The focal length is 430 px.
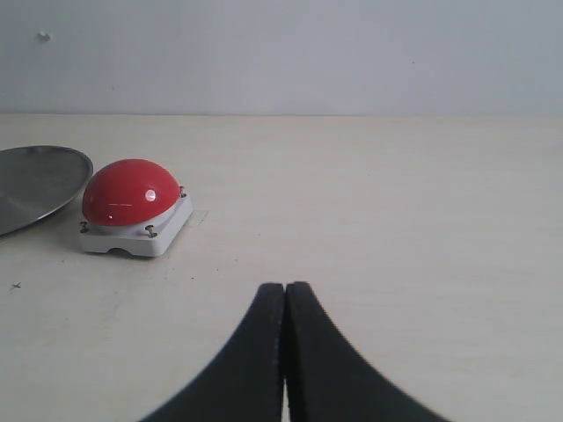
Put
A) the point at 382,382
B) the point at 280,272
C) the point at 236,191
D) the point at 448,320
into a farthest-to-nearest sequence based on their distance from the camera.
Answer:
the point at 236,191, the point at 280,272, the point at 448,320, the point at 382,382

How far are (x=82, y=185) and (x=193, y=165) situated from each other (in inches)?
5.25

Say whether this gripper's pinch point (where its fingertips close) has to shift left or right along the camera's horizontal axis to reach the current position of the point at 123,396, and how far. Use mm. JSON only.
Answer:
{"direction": "left", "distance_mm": 107}

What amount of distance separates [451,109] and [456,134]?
0.217 feet

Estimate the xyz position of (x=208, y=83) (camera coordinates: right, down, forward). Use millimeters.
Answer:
(-112, -172, 679)

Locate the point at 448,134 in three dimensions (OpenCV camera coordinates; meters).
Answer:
(0.235, -0.084, 0.611)

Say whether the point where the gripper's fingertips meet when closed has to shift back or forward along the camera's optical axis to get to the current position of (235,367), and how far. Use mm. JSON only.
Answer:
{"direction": "back", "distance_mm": 44}

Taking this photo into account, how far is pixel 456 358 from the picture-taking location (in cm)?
30.8

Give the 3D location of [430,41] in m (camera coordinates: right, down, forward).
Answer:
(0.209, -0.212, 0.606)

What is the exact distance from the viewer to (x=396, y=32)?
60.4cm

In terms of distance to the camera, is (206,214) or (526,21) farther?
(526,21)

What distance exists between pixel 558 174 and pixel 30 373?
1.843 feet

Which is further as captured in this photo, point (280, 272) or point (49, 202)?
point (49, 202)

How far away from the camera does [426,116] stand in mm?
664

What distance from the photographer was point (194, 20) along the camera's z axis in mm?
628

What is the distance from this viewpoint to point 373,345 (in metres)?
0.32

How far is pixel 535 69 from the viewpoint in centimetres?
61.0

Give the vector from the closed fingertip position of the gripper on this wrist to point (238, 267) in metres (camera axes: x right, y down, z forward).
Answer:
(-0.039, 0.034, 0.276)

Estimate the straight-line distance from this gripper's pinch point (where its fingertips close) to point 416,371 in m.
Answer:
0.22

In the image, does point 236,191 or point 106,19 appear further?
point 106,19

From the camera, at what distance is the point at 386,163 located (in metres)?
0.55

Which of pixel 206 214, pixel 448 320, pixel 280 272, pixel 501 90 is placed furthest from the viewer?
pixel 501 90

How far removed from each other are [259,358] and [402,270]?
32.7 cm

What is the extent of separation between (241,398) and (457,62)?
64.6 cm

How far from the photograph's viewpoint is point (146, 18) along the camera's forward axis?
634 mm

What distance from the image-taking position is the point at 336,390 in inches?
2.70

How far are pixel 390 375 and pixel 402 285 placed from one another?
3.52 inches
